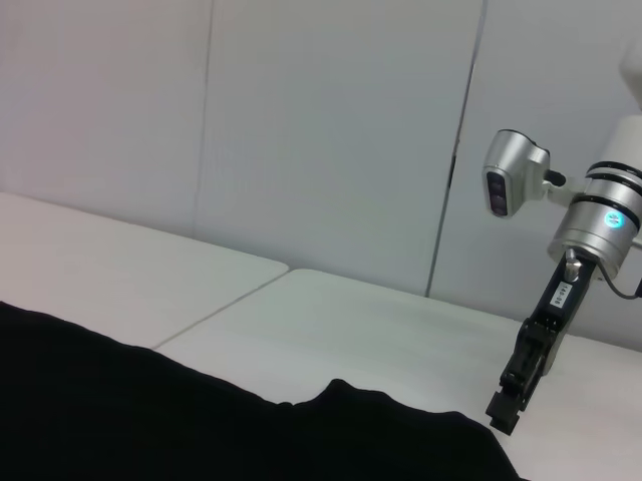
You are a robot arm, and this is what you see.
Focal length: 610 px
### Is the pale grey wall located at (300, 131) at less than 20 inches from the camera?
no

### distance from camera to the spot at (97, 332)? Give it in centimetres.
61 centimetres

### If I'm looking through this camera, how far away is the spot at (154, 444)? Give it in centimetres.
44 centimetres

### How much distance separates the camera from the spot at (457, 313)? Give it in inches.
32 inches

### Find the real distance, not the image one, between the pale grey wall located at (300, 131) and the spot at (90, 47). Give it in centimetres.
38 centimetres

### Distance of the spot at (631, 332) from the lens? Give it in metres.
0.77 metres

